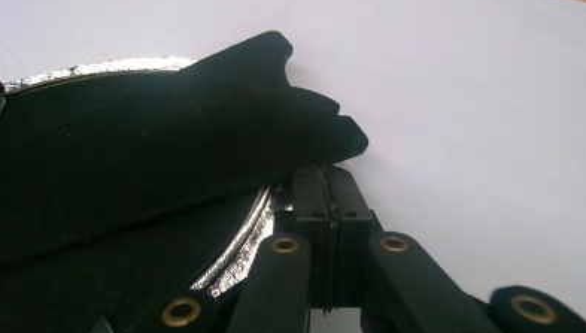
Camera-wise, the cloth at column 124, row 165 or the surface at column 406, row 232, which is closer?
the cloth at column 124, row 165
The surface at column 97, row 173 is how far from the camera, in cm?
8.7 centimeters
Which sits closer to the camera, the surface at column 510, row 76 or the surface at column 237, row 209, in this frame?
the surface at column 237, row 209
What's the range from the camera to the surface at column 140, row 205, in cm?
8.4 centimeters
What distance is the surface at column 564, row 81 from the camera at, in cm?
17.3 centimeters
